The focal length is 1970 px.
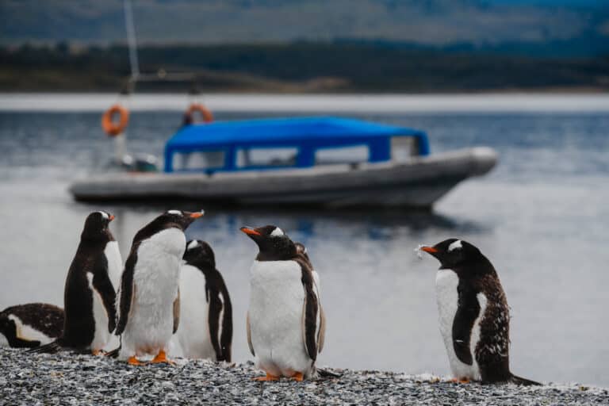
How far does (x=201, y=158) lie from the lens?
160ft

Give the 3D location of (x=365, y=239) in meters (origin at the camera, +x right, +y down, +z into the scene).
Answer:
(1.32, 0.80, 42.75)

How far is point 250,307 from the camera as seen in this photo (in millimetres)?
13398

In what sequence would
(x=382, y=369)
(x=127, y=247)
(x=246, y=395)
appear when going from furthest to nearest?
(x=127, y=247) > (x=382, y=369) > (x=246, y=395)

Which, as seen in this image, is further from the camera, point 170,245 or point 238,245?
point 238,245

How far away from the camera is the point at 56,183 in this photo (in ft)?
236

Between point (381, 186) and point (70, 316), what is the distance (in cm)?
3283

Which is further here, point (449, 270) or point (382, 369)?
point (382, 369)

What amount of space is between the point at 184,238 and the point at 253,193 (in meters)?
34.4

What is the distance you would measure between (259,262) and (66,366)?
160 centimetres

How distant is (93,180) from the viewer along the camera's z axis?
2034 inches

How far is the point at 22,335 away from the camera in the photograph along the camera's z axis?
52.3 feet

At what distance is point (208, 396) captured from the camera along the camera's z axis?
12336 mm

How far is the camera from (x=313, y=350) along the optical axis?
43.2 ft

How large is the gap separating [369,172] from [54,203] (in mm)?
14521

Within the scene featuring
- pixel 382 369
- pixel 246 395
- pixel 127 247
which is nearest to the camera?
pixel 246 395

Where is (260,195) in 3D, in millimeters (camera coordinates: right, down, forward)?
(-1085, -186, 48469)

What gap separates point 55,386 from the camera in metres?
12.5

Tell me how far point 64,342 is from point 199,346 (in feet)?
4.83

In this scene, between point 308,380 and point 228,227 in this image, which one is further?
point 228,227

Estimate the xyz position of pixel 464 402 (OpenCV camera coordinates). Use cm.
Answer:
(101, 126, 1238)

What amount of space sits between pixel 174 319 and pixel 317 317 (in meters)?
1.39

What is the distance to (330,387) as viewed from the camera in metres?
13.1
